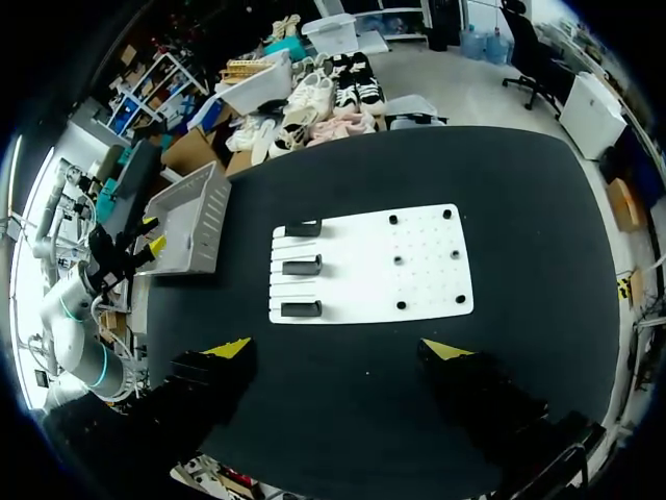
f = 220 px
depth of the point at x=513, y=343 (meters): 0.218
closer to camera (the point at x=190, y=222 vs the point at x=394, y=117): point at x=190, y=222
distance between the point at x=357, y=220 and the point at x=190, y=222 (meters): 0.445
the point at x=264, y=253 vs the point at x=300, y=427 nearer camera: point at x=300, y=427
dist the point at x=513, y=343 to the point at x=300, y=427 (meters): 0.347
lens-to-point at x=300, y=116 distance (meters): 0.679
